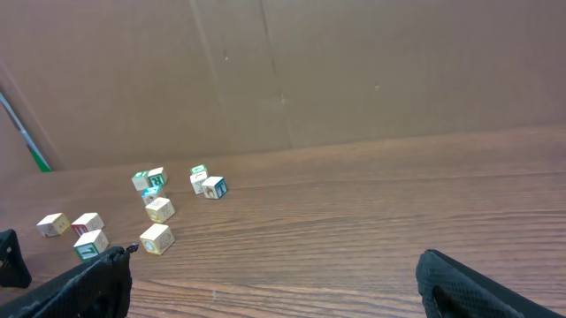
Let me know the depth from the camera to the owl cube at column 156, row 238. Maybe 398 mm.
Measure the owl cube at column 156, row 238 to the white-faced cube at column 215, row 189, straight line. 136 mm
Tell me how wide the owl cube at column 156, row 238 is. Best guess: 42 mm.
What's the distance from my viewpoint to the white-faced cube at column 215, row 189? It's about 507 mm away.
